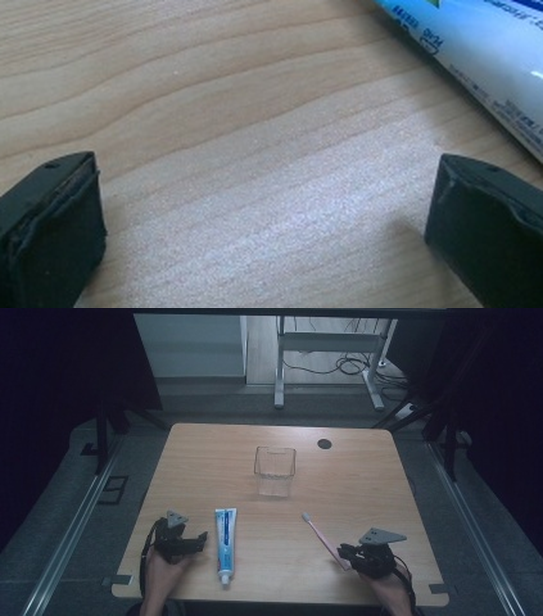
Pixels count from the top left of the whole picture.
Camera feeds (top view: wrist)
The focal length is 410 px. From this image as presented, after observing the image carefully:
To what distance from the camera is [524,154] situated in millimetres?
121

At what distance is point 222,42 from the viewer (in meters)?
0.13

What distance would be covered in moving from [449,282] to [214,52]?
92mm

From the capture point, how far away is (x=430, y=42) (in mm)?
123

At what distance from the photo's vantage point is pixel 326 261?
0.10 meters

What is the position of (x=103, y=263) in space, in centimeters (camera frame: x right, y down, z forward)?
(-4.1, 2.7, 9.6)

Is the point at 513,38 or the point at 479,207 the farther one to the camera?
the point at 513,38

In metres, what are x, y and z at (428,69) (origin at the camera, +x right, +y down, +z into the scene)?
(0.048, -0.026, 0.133)

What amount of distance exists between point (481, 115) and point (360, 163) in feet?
0.14

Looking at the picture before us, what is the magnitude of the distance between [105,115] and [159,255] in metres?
0.04

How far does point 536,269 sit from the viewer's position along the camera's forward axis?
0.214 ft

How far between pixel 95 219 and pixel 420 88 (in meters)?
0.10

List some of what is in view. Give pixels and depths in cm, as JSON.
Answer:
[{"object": "tube", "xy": [521, 42], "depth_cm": 11.1}]

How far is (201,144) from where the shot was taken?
113 mm

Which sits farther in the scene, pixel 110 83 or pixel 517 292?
pixel 110 83

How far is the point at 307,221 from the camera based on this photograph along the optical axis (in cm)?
10.5

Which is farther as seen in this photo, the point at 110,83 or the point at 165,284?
the point at 110,83

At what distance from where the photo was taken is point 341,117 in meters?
0.12
